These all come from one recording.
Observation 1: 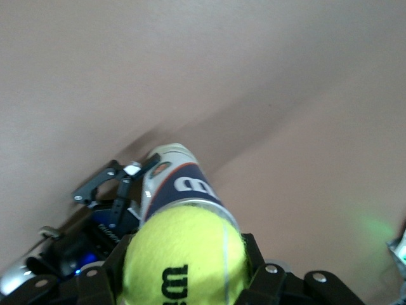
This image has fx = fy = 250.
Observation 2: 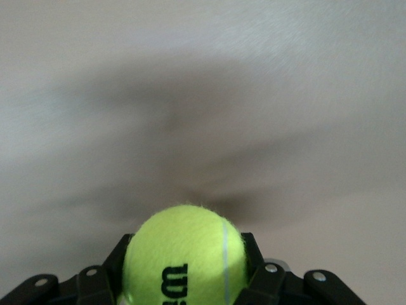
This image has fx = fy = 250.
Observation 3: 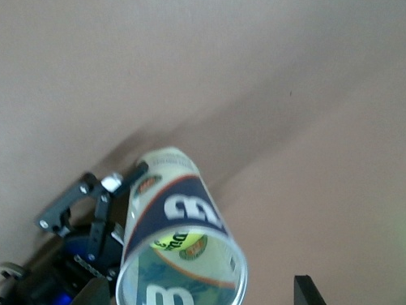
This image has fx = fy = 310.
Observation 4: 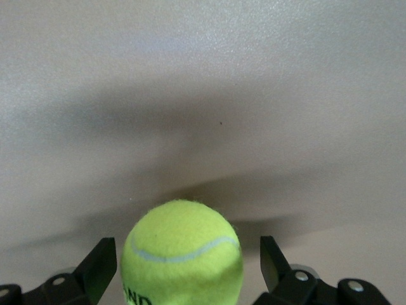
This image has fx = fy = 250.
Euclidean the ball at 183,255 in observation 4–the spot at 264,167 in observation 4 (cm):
7.2
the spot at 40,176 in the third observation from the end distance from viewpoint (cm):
18.4
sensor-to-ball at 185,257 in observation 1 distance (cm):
11.2
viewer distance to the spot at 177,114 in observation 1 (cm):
35.4
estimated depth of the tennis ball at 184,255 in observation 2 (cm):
11.3
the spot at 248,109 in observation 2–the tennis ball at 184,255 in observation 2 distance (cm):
9.9
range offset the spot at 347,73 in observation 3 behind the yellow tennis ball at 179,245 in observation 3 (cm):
14.9
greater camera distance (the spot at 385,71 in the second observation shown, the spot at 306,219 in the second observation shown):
spot at 306,219 in the second observation shown
